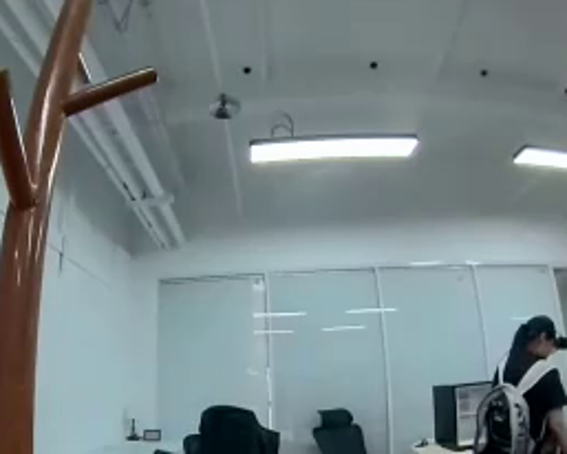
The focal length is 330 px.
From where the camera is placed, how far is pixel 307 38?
2.66 m

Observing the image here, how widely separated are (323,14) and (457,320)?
292.9cm

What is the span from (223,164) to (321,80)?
1233 millimetres

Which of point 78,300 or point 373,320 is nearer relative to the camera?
point 78,300

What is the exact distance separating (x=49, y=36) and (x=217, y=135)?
6.627 feet

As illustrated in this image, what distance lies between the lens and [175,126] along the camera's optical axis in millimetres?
2971

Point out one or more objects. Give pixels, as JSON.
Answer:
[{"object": "backpack", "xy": [523, 433]}]

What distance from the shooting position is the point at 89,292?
210.7 cm

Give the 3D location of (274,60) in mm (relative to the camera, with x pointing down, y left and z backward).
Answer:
(-1369, 22, -2784)

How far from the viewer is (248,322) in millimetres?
3072

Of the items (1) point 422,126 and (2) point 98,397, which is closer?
(2) point 98,397

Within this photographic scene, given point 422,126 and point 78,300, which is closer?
point 78,300

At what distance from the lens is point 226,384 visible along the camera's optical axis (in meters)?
2.80

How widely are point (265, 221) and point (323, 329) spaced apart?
1.23 metres

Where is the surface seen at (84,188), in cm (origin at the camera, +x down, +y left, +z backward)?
(-35.4, 144.7, -224.1)

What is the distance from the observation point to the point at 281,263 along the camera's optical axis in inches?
132.09

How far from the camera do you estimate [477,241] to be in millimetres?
3702

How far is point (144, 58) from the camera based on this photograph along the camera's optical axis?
2.43 meters
